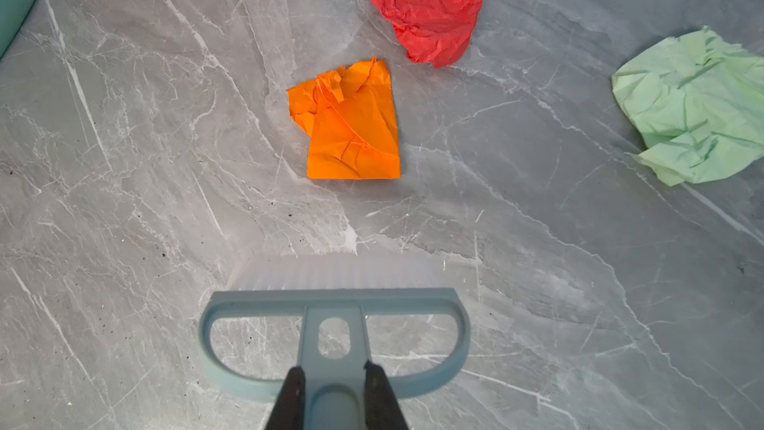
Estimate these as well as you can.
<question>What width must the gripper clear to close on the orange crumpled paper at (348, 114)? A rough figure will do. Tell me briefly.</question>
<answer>Probably around 8 cm.</answer>
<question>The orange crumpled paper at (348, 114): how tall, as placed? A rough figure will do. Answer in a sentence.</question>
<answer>Its top is 3 cm up.</answer>
